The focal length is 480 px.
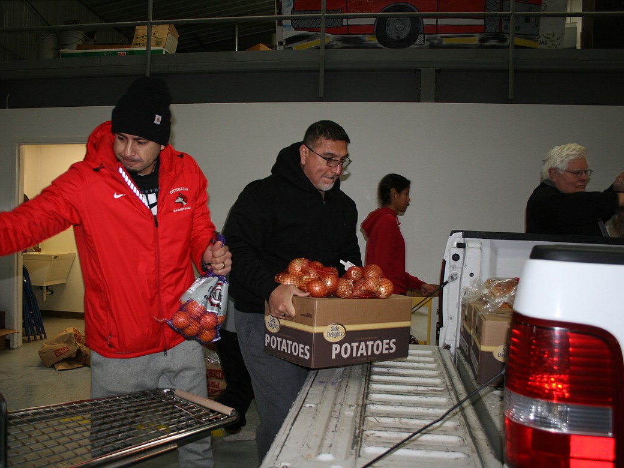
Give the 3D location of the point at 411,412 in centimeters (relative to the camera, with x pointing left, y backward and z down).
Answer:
(-30, -146, 53)

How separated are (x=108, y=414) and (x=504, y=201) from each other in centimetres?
450

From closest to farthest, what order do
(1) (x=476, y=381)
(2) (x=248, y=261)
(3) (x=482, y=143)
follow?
(1) (x=476, y=381) < (2) (x=248, y=261) < (3) (x=482, y=143)

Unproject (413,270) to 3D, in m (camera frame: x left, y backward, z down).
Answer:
(-1.04, -5.04, 0.37)

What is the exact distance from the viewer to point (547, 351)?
2.64 feet

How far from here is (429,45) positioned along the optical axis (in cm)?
519

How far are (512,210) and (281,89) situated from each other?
275 cm

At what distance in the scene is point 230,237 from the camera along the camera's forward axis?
83.4 inches

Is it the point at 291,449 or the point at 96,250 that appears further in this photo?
the point at 96,250

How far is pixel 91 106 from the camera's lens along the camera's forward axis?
5432 millimetres

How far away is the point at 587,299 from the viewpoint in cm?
79

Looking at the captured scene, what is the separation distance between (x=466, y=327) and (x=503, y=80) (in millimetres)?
3916

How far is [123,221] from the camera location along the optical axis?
183cm

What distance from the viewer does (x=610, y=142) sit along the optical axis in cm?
493

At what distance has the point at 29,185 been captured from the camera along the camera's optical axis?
768 cm

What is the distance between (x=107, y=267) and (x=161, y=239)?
225mm

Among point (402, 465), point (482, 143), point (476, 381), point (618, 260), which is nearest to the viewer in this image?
point (618, 260)

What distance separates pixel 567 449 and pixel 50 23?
9.63 metres

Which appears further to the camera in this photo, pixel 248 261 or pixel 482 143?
pixel 482 143

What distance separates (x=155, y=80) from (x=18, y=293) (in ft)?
16.1

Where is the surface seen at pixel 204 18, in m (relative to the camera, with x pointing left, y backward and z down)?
(1.12, -5.03, -2.25)

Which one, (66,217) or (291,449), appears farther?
(66,217)

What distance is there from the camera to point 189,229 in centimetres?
202
